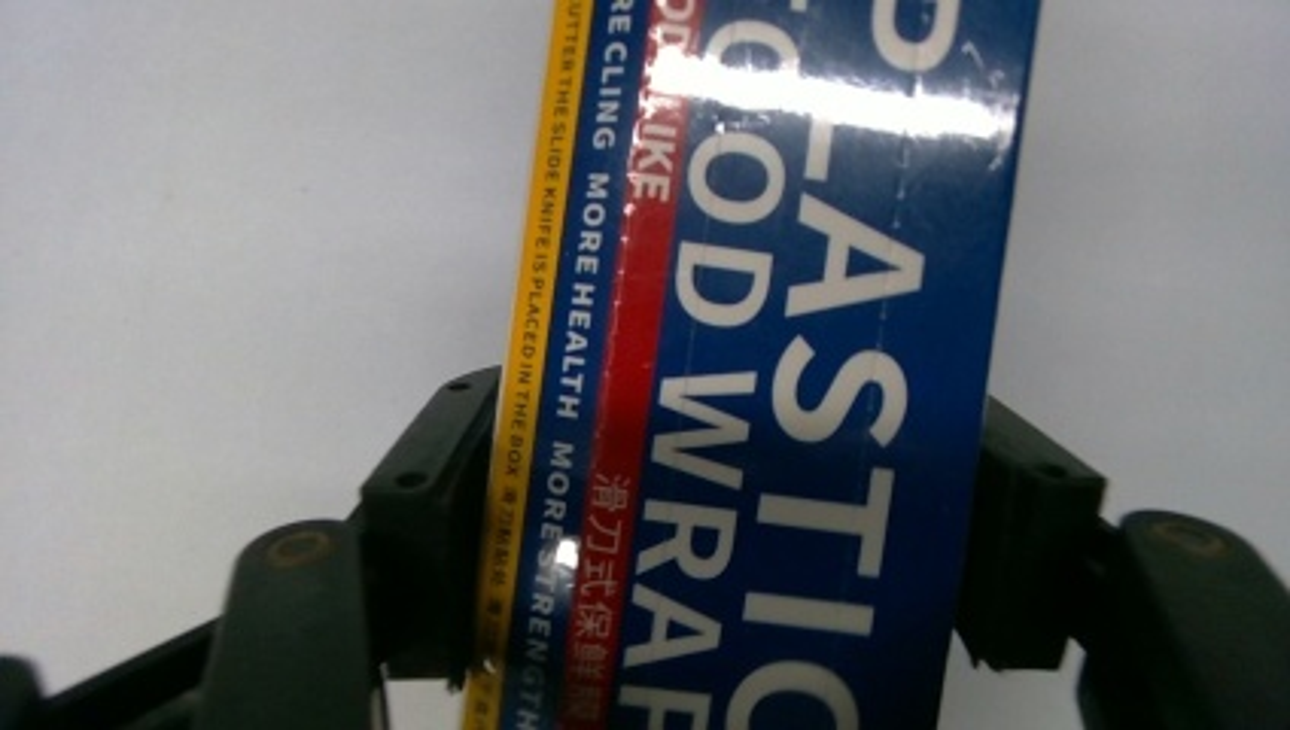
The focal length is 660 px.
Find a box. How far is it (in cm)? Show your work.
Position in the image: (740, 406)
Edges: (512, 332), (980, 396)
Size in the image = sqrt((980 - 512)**2 + (396 - 332)**2) = 472 px
Physical size ~ 4.4 cm
Depth = focal length * physical size / size in the image = 660 * 4.4 / 472 = 6.2 cm
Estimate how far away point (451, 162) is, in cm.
12.6
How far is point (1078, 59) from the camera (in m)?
0.123
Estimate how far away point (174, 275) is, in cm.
12.8
